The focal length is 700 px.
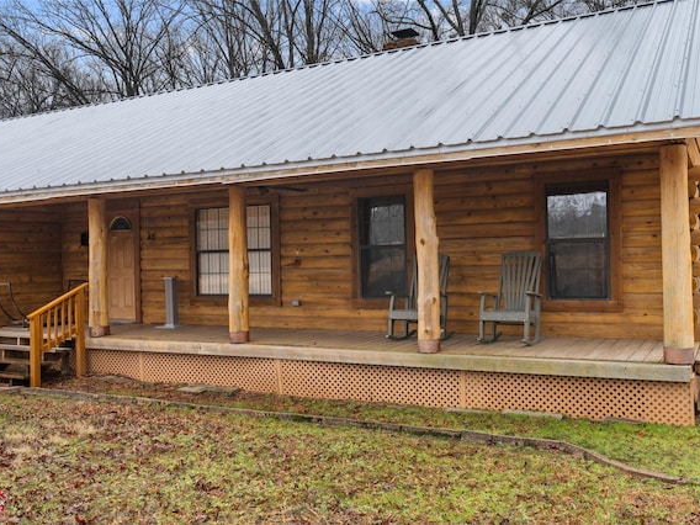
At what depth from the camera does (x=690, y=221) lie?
842 cm

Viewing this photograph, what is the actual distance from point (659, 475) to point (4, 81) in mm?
31144

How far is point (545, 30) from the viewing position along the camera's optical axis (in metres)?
10.4

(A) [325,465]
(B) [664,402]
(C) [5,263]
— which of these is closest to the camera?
(A) [325,465]

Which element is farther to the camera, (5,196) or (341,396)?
(5,196)

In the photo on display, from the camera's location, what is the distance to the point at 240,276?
867 cm

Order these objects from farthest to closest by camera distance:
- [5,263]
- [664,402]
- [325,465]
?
[5,263] → [664,402] → [325,465]

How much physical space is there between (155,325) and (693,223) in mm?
7781

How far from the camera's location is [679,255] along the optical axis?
627 cm

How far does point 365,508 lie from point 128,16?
28350 millimetres

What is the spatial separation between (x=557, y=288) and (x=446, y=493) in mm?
4245

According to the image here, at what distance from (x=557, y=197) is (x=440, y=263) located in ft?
5.17

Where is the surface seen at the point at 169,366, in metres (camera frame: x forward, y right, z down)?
(9.27, -2.39, 1.38)

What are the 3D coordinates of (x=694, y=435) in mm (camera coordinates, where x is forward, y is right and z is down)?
(6104, 2958, 1487)

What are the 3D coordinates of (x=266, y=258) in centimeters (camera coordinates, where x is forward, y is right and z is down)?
(1044, -124, -6)

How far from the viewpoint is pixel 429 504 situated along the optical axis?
178 inches

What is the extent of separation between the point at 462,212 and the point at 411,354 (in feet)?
7.42

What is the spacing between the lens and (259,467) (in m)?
5.36

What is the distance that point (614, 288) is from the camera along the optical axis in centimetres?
799

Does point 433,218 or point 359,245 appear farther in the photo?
point 359,245

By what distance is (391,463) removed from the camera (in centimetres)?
537

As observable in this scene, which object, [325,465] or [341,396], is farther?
[341,396]

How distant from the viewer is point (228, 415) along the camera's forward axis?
721cm
